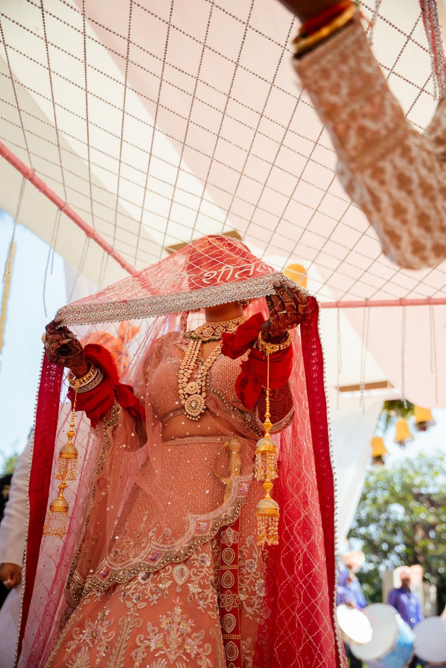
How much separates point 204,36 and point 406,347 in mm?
2292

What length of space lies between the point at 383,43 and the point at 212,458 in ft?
5.58

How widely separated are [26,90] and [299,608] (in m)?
2.61

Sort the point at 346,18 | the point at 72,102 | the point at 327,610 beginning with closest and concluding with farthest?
the point at 346,18, the point at 327,610, the point at 72,102

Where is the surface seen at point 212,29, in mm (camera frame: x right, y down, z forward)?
(-42, -1226, 2473)

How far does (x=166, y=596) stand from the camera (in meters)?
1.84

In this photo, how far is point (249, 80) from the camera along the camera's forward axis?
262 cm

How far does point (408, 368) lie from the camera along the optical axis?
13.1ft

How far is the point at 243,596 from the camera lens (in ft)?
6.48

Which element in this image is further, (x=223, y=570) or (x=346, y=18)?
(x=223, y=570)

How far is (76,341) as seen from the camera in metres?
2.17

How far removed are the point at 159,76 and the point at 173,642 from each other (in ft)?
7.28

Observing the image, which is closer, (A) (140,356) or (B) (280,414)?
(B) (280,414)

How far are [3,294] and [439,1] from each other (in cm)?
242

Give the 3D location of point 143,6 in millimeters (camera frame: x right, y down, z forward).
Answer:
(-319, -1318, 2475)

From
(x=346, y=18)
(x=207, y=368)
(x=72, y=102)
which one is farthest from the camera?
(x=72, y=102)

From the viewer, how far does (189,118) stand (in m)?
2.62

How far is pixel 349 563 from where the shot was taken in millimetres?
8188

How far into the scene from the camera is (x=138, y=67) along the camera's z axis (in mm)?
2707

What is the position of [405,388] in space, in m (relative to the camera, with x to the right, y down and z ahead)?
(1.21, 0.36, 4.08)

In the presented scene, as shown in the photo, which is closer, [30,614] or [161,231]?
[30,614]

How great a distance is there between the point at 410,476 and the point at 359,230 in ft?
59.2

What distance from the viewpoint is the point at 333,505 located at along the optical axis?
78.0 inches
